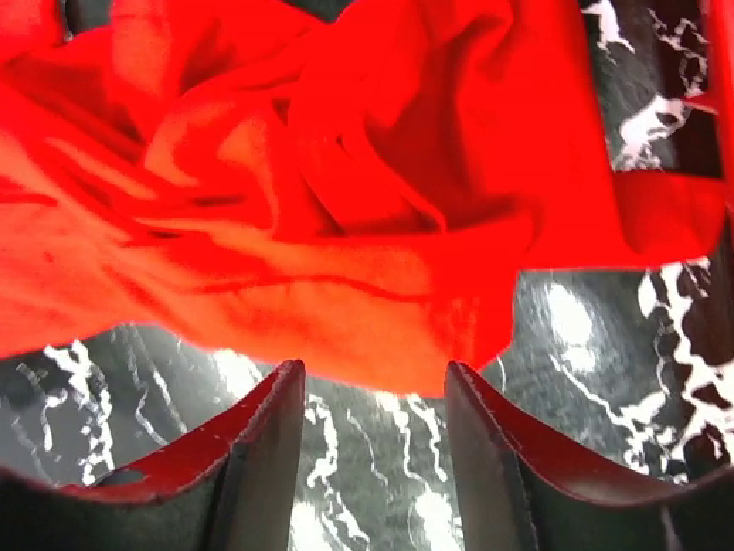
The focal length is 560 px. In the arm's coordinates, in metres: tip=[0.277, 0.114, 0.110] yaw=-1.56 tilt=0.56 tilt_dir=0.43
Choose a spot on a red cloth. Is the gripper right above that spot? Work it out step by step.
Red cloth: pixel (227, 169)
Going straight down, the gripper lands at: (418, 294)
Gap right in the picture ≈ -0.069 m
Gap up in the picture ≈ 0.046 m
Picture right, in the arm's axes = (cos(yaw), sin(yaw)) = (cos(-1.56), sin(-1.56)) = (0.011, -1.000)
Picture up, in the arm's axes = (-sin(yaw), cos(yaw)) = (1.000, 0.011)
Move = gap right × picture right + gap up × picture up = -0.069 × (0.011, -1.000) + 0.046 × (1.000, 0.011) = (0.045, 0.070) m
Target = tip + move = (0.277, 0.114) + (0.045, 0.070) = (0.322, 0.184) m
Length of the move = √(0.045² + 0.070²) = 0.083 m
Lined up (within 0.02 m)? 0.083 ≥ 0.02, so no
